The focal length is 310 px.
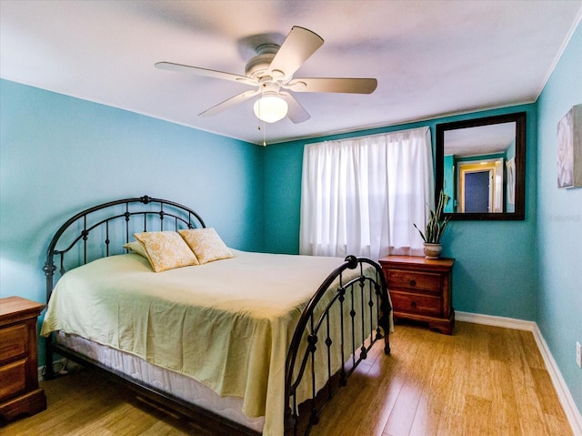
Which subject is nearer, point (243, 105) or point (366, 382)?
point (366, 382)

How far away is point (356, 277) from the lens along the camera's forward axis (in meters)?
2.31

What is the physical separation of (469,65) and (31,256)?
3.70 m

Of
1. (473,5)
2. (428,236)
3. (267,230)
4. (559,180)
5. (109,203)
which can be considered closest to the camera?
(473,5)

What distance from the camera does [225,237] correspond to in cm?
431

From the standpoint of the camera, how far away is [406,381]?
2346mm

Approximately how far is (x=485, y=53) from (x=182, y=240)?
2.88 m

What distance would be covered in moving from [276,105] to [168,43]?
77cm

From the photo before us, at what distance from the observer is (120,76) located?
241 cm

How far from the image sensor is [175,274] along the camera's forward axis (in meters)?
2.44

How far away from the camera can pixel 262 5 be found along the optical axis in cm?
160

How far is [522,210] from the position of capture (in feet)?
10.6

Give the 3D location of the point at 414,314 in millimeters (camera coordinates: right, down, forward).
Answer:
(1330, 1040, 3363)

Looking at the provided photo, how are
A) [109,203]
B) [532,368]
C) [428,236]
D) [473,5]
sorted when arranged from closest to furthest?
[473,5] < [532,368] < [109,203] < [428,236]

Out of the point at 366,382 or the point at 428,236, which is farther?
the point at 428,236

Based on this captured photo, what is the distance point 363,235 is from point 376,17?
2.79m

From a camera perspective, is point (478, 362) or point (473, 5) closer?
point (473, 5)

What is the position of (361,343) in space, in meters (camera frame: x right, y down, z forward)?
(0.52, 0.93, 2.30)

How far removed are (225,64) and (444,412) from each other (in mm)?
2757

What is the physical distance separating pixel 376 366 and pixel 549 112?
2.52m

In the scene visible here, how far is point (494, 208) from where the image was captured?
11.1 feet

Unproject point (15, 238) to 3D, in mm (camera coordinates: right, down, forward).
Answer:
(-2128, 161, 2402)

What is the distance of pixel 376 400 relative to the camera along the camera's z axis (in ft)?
6.97
